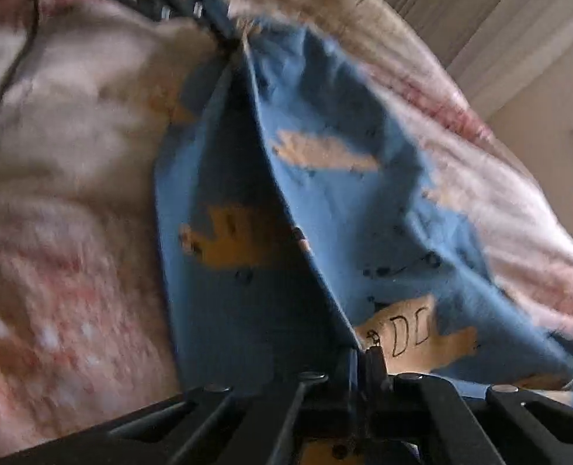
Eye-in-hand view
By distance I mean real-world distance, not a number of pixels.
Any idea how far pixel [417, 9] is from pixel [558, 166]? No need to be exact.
114 centimeters
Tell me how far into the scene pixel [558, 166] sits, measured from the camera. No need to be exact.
144 centimeters
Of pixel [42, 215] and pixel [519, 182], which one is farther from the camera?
pixel [519, 182]
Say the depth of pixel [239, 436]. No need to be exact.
7 centimeters
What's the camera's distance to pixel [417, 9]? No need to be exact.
200 centimeters
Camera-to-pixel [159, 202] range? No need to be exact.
20 centimeters
